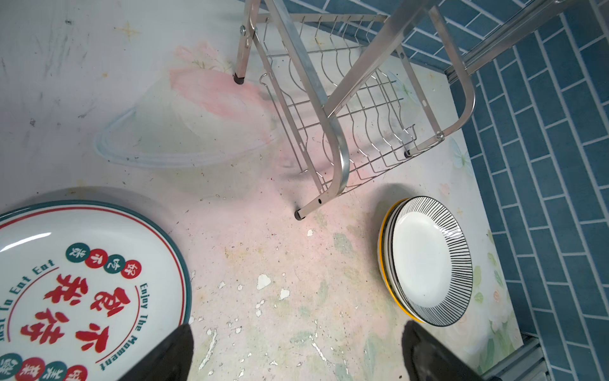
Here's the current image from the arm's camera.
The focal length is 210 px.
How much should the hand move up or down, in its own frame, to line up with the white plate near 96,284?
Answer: Down by 7.8 cm.
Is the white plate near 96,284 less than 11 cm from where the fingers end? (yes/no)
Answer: No.
